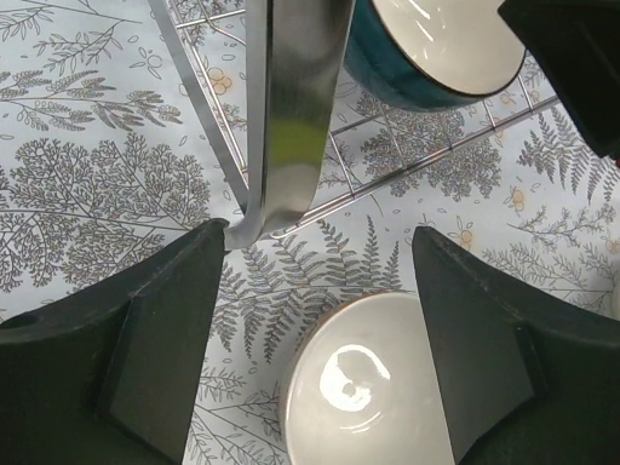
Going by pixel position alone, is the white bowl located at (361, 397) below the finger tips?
Yes.
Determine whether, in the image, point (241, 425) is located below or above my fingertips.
Below.
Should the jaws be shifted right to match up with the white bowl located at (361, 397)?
Yes.
